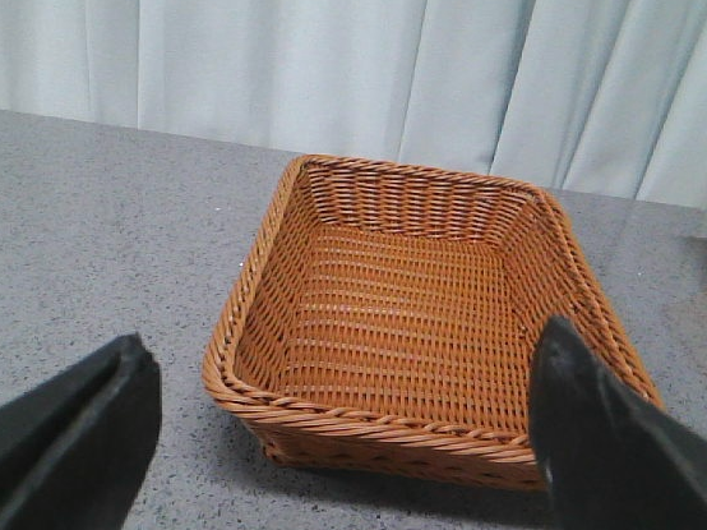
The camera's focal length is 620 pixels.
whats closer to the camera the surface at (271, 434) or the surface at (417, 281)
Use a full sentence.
In the depth comparison of the surface at (271, 434) and the surface at (417, 281), the closer one is the surface at (271, 434).
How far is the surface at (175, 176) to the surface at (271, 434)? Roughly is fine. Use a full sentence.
The real-world distance between the surface at (175, 176) and the surface at (271, 434) is approximately 405 millimeters.
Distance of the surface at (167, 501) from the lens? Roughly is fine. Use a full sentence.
The camera's distance to the surface at (167, 501) comes out to 326 millimeters.
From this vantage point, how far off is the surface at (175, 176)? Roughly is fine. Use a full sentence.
The distance from the camera to the surface at (175, 176) is 655 millimeters.
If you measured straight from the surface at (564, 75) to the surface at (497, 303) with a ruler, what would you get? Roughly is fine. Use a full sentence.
The distance separating the surface at (564, 75) and the surface at (497, 303) is roughly 335 millimeters.
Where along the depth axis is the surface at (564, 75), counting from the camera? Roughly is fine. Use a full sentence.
The surface at (564, 75) appears at a camera distance of 700 millimeters.
